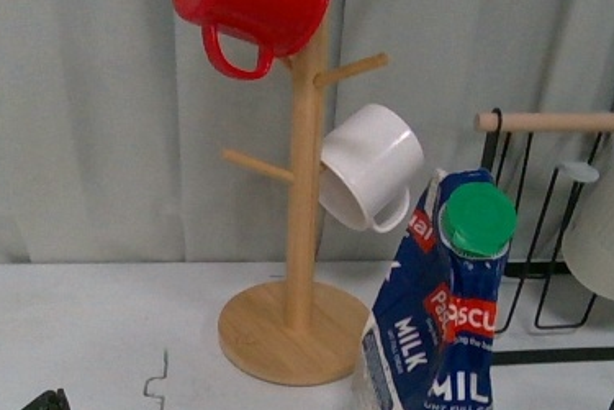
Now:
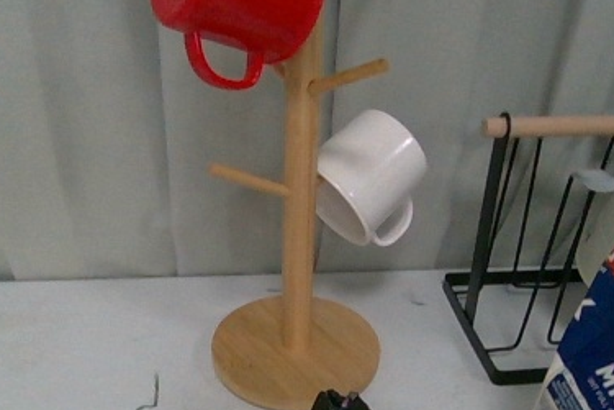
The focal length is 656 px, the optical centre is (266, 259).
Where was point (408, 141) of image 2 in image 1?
[406, 134]
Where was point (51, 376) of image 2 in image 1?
[67, 349]
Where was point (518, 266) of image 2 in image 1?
[509, 257]
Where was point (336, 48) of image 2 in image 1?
[340, 46]
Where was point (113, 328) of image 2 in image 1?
[125, 308]
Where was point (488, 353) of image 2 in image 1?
hidden
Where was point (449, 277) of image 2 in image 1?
hidden
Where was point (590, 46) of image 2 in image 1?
[578, 49]
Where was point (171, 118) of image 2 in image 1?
[184, 109]
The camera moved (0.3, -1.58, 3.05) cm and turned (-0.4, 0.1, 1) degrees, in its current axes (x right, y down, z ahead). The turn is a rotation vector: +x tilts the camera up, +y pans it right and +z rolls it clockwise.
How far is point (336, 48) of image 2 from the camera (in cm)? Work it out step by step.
Same point in image 1: (340, 46)
Lens distortion: small
With the camera's turn undone = (340, 46) rotated by (0.4, -0.1, -1) degrees = (335, 40)
Shift in y = 40 - 48 = -8 px, too small to triangulate
Depth by eye: about 45.5 cm
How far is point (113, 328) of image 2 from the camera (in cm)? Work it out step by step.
Same point in image 1: (125, 308)
Lens distortion: small
With the camera's turn undone = (125, 308) rotated by (0.4, -0.1, -1) degrees = (125, 306)
Shift in y = 306 - 328 = -22 px
Pixels from centre = 306 - 259 = 47 px
Depth = (focal length * move down - pixels from centre * move ahead) / shift = (656 * (-1.58) - 47 * 3.05) / (-22) = (-1036.48 - 143.35) / (-22) = -1179.83 / (-22) = 53.6 cm
